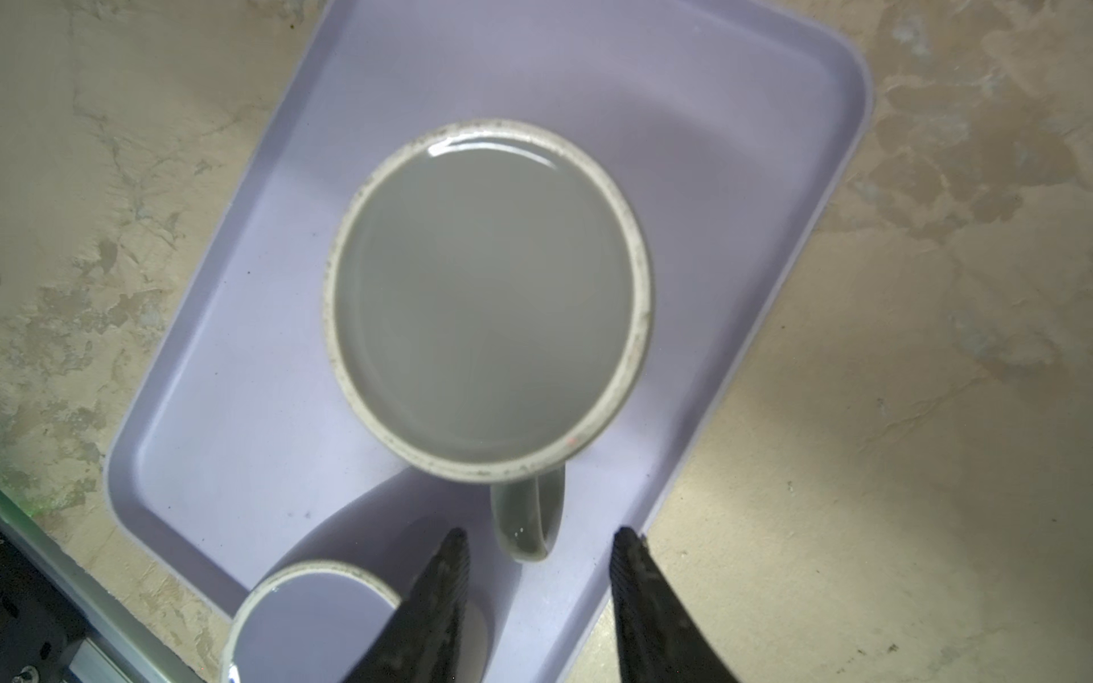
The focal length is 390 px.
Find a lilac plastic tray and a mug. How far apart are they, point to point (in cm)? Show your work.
Lilac plastic tray: at (711, 98), depth ≈ 18.9 cm
Mug: at (487, 297), depth ≈ 8.5 cm
Offset in the image plane ≈ 14.0 cm
Depth offset = 18.9 − 8.5 = 10.4 cm
Distance = √(offset in the image plane² + depth offset²) = √(14.0² + 10.4²) = 17.4 cm
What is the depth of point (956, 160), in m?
0.175
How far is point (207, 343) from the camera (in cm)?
22.3
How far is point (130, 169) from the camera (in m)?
0.241
